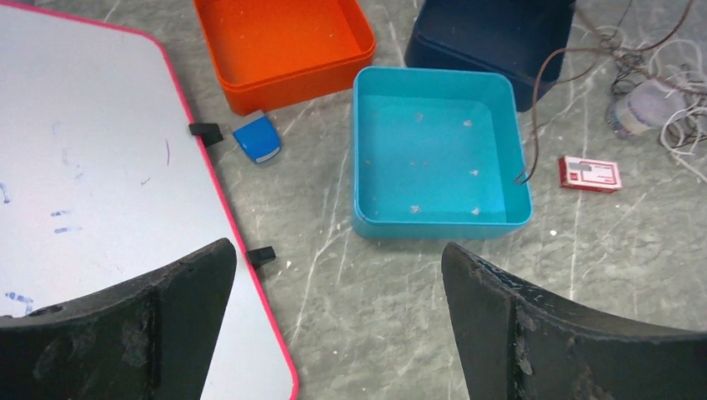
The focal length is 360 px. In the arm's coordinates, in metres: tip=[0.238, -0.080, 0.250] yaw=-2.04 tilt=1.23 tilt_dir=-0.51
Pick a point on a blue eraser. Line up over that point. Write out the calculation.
Blue eraser: at (256, 137)
Spot straight below the gripper: (322, 296)
Gap right in the image ≈ -0.081 m
Gap up in the image ≈ 0.169 m
Image right, in the arm's axes = (cos(yaw), sin(yaw)) = (cos(-2.04), sin(-2.04)) = (-0.452, -0.892)
Image up, in the arm's axes = (-sin(yaw), cos(yaw)) = (0.892, -0.452)
Move = gap right * image right + gap up * image up = -0.081 * (-0.452, -0.892) + 0.169 * (0.892, -0.452) = (0.187, -0.004) m
Target = tip + move = (0.238, -0.080) + (0.187, -0.004) = (0.425, -0.084) m
Length of the move = sqrt(0.187^2 + (-0.004)^2) = 0.187 m
Lined up to begin with (within 0.02 m)? 0.187 >= 0.02, so no
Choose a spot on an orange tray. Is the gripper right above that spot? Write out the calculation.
Orange tray: at (290, 46)
Spot straight below the gripper: (322, 296)
Gap right in the image ≈ -0.054 m
Gap up in the image ≈ 0.315 m
Image right, in the arm's axes = (cos(yaw), sin(yaw)) = (cos(-2.04), sin(-2.04)) = (-0.452, -0.892)
Image up, in the arm's axes = (-sin(yaw), cos(yaw)) = (0.892, -0.452)
Move = gap right * image right + gap up * image up = -0.054 * (-0.452, -0.892) + 0.315 * (0.892, -0.452) = (0.305, -0.094) m
Target = tip + move = (0.238, -0.080) + (0.305, -0.094) = (0.543, -0.174) m
Length of the move = sqrt(0.305^2 + (-0.094)^2) = 0.319 m
Lined up (within 0.02 m)? 0.319 >= 0.02, so no
